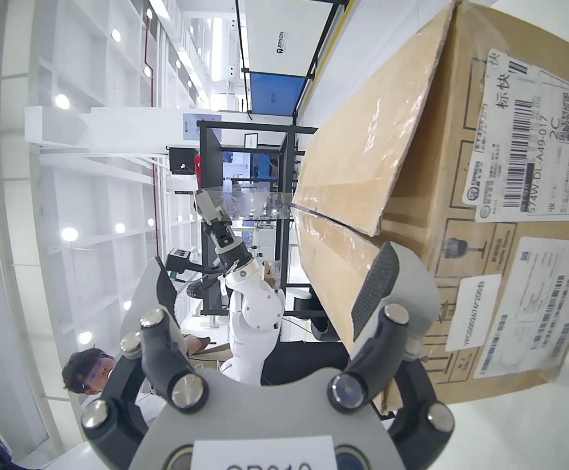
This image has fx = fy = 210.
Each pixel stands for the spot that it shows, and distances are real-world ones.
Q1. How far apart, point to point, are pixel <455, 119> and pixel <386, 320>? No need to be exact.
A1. Close to 10 centimetres.

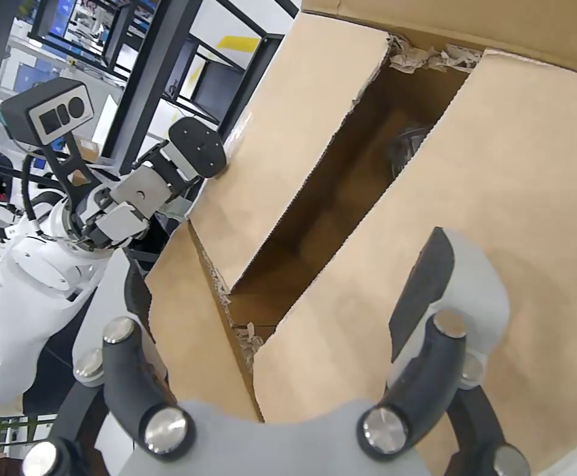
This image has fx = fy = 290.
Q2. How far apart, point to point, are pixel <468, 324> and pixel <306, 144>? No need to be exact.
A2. Close to 16 centimetres.

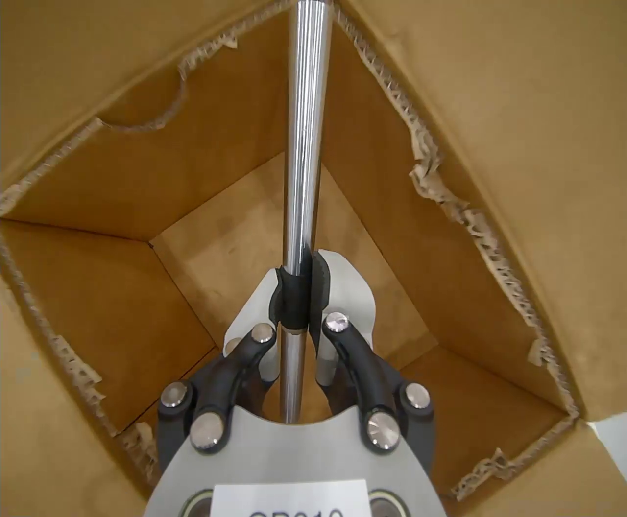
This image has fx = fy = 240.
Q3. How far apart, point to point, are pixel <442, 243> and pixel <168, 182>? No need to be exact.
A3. Close to 22 centimetres.

